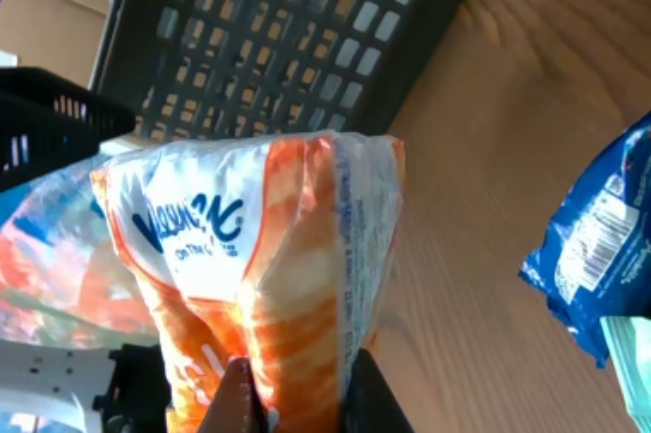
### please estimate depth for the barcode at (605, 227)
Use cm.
About 20.5 cm from the camera.

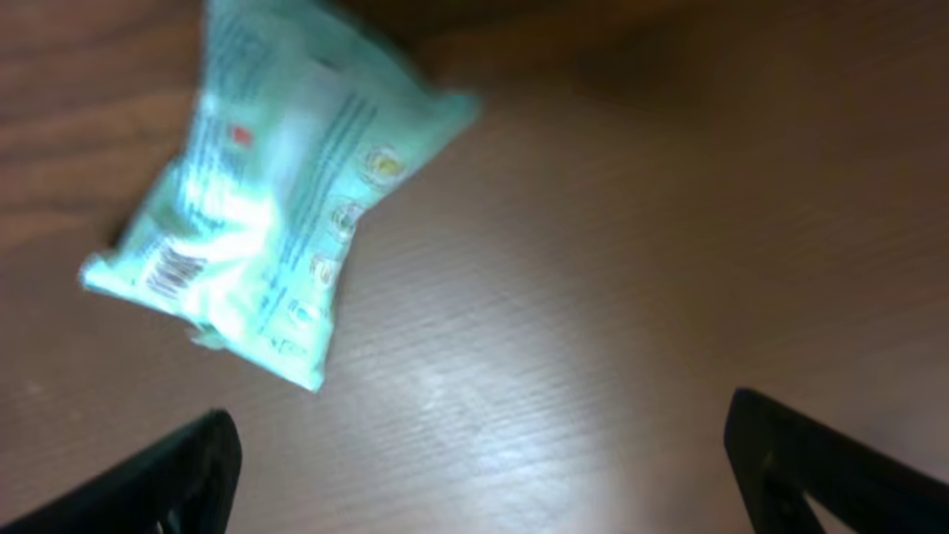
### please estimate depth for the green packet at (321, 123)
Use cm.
About 13.3 cm from the camera.

